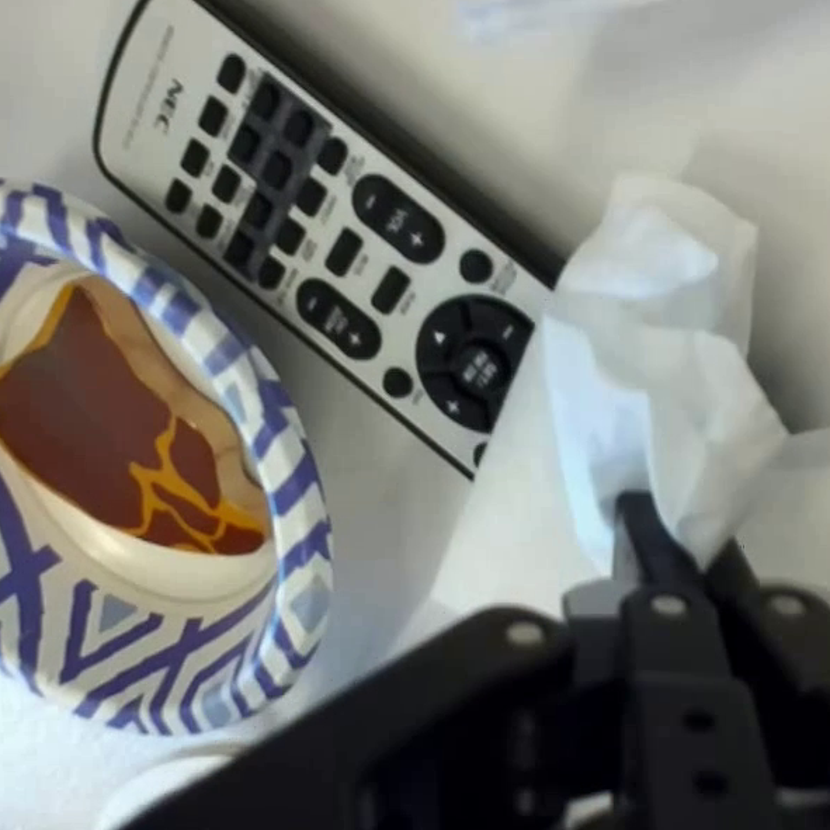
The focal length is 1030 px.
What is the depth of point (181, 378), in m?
0.245
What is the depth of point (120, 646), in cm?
28.5
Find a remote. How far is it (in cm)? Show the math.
Location: (246, 148)
Endpoints: (118, 45), (516, 369)
Size in pixels = √((516 − 118)² + (369 − 45)²) = 513 px
True size ≈ 10.4 cm
Depth = focal length × true size / size in pixels = 1030 × 10.4 / 513 = 20.9 cm
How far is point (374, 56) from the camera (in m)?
0.212
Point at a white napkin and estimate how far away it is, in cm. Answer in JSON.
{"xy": [639, 412], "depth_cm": 15.9}
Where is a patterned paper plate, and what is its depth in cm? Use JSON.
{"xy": [159, 636], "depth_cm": 28.4}
